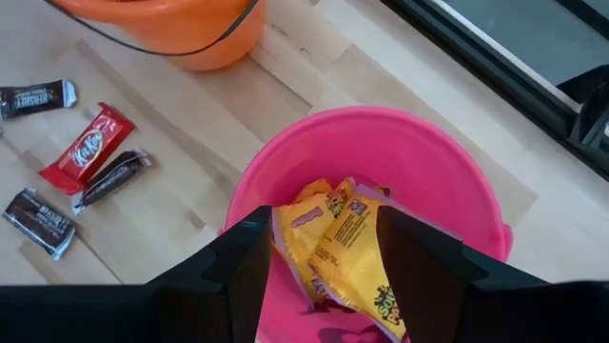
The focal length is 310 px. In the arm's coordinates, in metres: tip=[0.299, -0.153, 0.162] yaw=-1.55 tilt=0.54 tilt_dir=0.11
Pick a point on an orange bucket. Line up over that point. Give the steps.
Orange bucket: at (204, 32)
Spot straight below the gripper: (326, 225)
Error right in the picture ~ -0.078 m
Error up in the picture ~ 0.120 m
Picture right, in the arm's axes = (cos(yaw), sin(yaw)) = (cos(-1.55), sin(-1.55)) = (0.021, -1.000)
Picture up, in the arm's axes = (-sin(yaw), cos(yaw)) = (1.000, 0.021)
Move = error right * picture right + error up * picture up = -0.078 * (0.021, -1.000) + 0.120 * (1.000, 0.021) = (0.118, 0.081) m
New position = tip + move = (0.299, -0.153) + (0.118, 0.081) = (0.417, -0.072) m
Length of the move = sqrt(0.118**2 + 0.081**2) = 0.143 m
Already lined up (within 0.02 m)? 0.143 >= 0.02, so no
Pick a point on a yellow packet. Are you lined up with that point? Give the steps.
Yellow packet: at (345, 262)
Spot straight below the gripper: (326, 225)
Error right in the picture ~ 0.012 m
Error up in the picture ~ -0.024 m
Picture right, in the arm's axes = (cos(yaw), sin(yaw)) = (cos(-1.55), sin(-1.55)) = (0.021, -1.000)
Picture up, in the arm's axes = (-sin(yaw), cos(yaw)) = (1.000, 0.021)
Move = error right * picture right + error up * picture up = 0.012 * (0.021, -1.000) + (-0.024) * (1.000, 0.021) = (-0.024, -0.013) m
New position = tip + move = (0.299, -0.153) + (-0.024, -0.013) = (0.275, -0.166) m
Length of the move = sqrt((-0.024)**2 + (-0.013)**2) = 0.027 m
Lined up (within 0.02 m)? 0.027 >= 0.02, so no
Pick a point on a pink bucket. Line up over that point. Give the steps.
Pink bucket: at (373, 144)
Spot straight below the gripper: (326, 225)
Error right in the picture ~ 0.030 m
Error up in the picture ~ 0.051 m
Picture right, in the arm's axes = (cos(yaw), sin(yaw)) = (cos(-1.55), sin(-1.55)) = (0.021, -1.000)
Picture up, in the arm's axes = (-sin(yaw), cos(yaw)) = (1.000, 0.021)
Move = error right * picture right + error up * picture up = 0.030 * (0.021, -1.000) + 0.051 * (1.000, 0.021) = (0.052, -0.029) m
New position = tip + move = (0.299, -0.153) + (0.052, -0.029) = (0.351, -0.182) m
Length of the move = sqrt(0.052**2 + (-0.029)**2) = 0.060 m
Already lined up (within 0.02 m)? 0.060 >= 0.02, so no
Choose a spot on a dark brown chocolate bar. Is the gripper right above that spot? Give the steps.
Dark brown chocolate bar: at (39, 220)
Spot straight below the gripper: (326, 225)
Error right in the picture ~ -0.253 m
Error up in the picture ~ 0.004 m
Picture right, in the arm's axes = (cos(yaw), sin(yaw)) = (cos(-1.55), sin(-1.55)) = (0.021, -1.000)
Picture up, in the arm's axes = (-sin(yaw), cos(yaw)) = (1.000, 0.021)
Move = error right * picture right + error up * picture up = -0.253 * (0.021, -1.000) + 0.004 * (1.000, 0.021) = (-0.001, 0.253) m
New position = tip + move = (0.299, -0.153) + (-0.001, 0.253) = (0.298, 0.100) m
Length of the move = sqrt((-0.001)**2 + 0.253**2) = 0.253 m
Lined up (within 0.02 m)? 0.253 >= 0.02, so no
